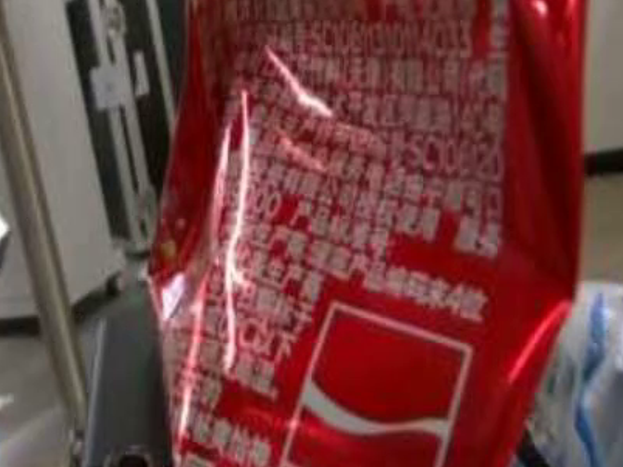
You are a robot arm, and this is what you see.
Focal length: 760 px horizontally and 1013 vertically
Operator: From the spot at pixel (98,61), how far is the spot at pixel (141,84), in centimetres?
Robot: Approx. 16.7 centimetres
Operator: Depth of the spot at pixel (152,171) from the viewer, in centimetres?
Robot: Approx. 255.3 centimetres
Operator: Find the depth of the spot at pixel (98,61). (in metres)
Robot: Approx. 2.419 metres
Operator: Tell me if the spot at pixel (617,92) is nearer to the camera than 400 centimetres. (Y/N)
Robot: Y
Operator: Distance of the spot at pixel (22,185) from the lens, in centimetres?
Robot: Approx. 149.6 centimetres
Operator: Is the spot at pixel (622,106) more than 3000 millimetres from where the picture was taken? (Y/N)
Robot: N
